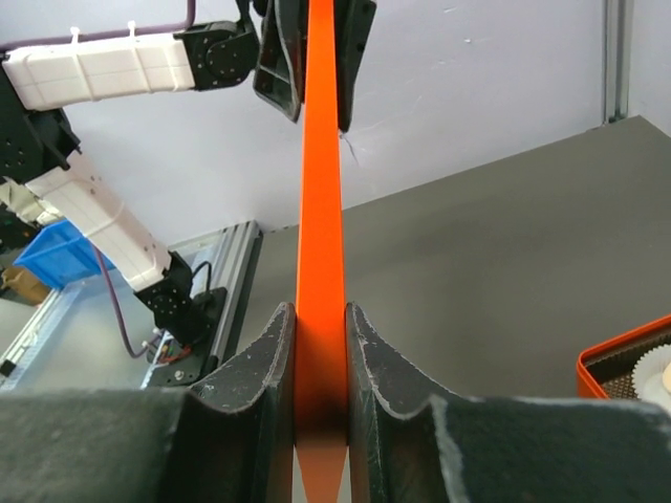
[request] Estimate the distance between the camera and the surface at 367,114. Answer in inches. Round it. Answer in a sentence.
[reply] The estimated depth of the surface at 367,114 from the camera is 30 in.
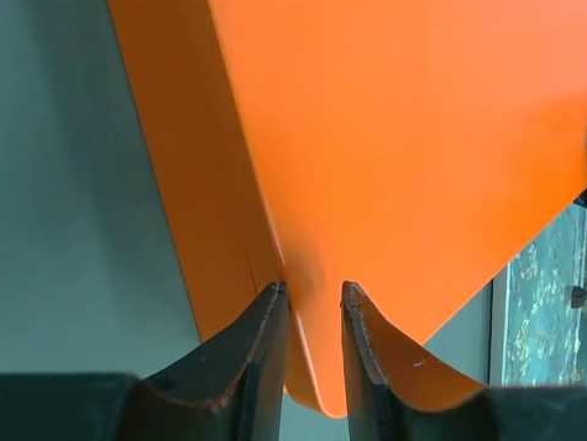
[request] Estimate the distance between the camera and the surface at 287,101. Answer in inches. Round it. Answer in a sentence.
[reply] The estimated depth of the surface at 287,101 from the camera is 6 in.
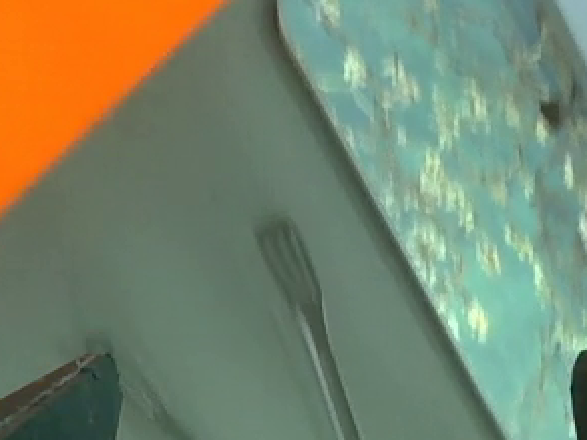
[request] Estimate the distance between the camera and the surface at 461,310. Answer in inches. Round it. Answer in a sentence.
[reply] The estimated depth of the surface at 461,310 from the camera is 23 in.
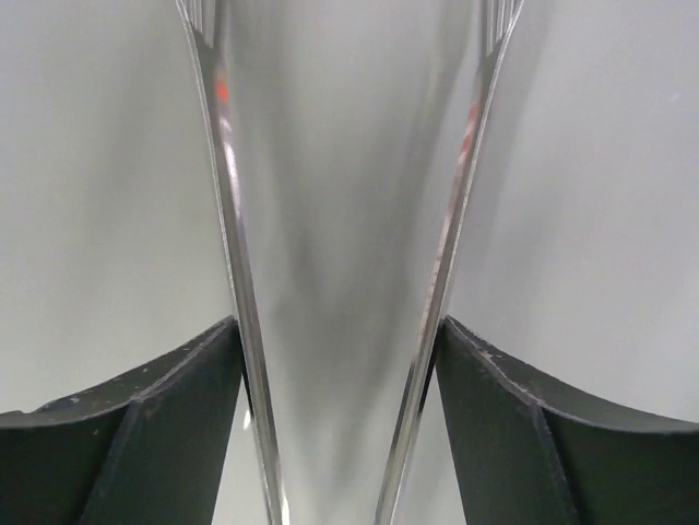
[request] Estimate the distance between the camera and the surface at 300,197. Answer in inches. Round it. Answer in a sentence.
[reply] The estimated depth of the surface at 300,197 from the camera is 6 in.
